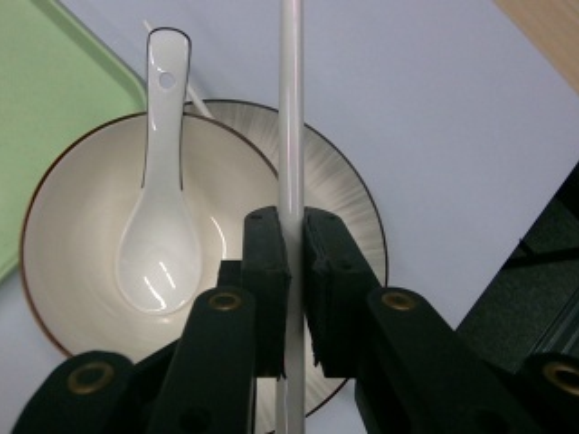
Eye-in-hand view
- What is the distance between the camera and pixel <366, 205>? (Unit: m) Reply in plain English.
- Looks like 0.230 m.
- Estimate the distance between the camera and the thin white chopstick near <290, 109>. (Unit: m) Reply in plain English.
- Roughly 0.095 m from the viewpoint.
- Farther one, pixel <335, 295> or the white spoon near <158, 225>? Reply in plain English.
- the white spoon near <158, 225>
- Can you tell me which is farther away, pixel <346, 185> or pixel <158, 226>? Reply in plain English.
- That would be pixel <346, 185>.
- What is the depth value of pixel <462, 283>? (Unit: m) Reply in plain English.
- Close to 0.271 m.
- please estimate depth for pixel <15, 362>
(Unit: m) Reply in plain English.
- That's 0.200 m.
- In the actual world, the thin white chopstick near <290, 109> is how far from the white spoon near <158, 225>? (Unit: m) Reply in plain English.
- Around 0.120 m.
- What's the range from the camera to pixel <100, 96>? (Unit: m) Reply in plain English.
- The depth is 0.228 m.
